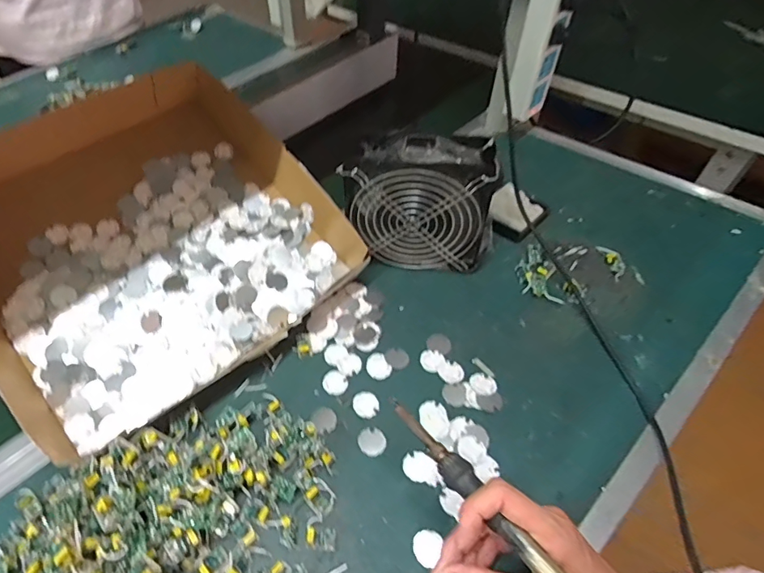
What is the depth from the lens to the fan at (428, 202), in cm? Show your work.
Edges: (336, 173), (501, 173)
True size parallel to the image plane ≈ 18.3 cm
Size in the image = 501 − 336 = 165 px
Focal length ≈ 470 px
Distance = focal length × true size / size in the image = 470 × 18.3 / 165 = 52.1 cm
